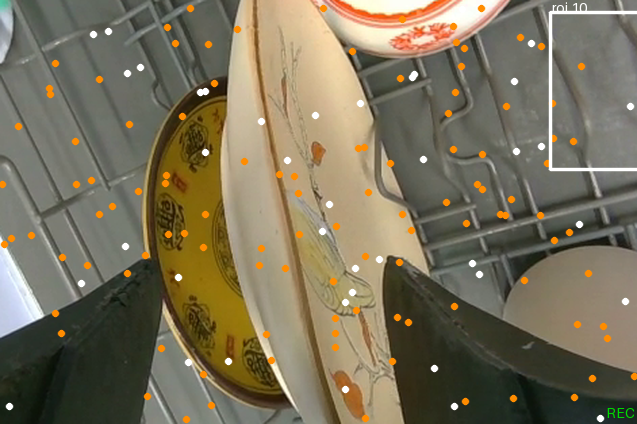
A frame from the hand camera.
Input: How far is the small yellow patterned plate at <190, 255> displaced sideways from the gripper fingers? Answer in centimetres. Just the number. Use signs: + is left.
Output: +3.2
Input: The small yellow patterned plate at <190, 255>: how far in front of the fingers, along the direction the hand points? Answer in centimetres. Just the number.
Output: 3.8
